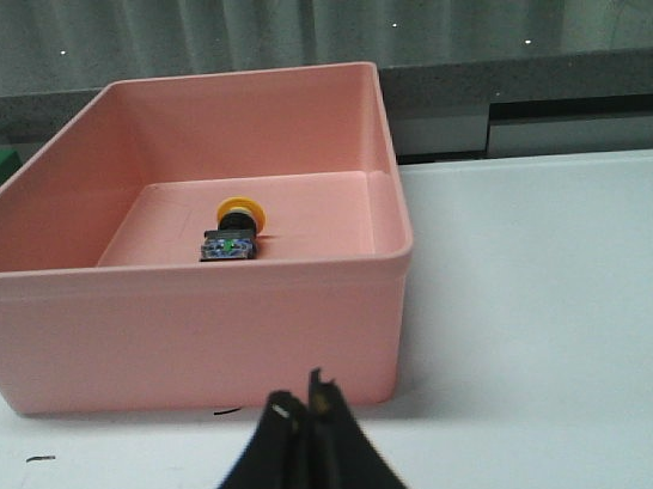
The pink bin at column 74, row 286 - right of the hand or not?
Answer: nope
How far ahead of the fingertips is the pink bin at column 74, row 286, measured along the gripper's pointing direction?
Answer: 15.6 centimeters
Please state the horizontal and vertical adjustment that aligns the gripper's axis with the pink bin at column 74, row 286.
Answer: 10.6 centimeters to the left; 3.1 centimeters down
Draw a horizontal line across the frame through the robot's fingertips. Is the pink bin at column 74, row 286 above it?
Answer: yep
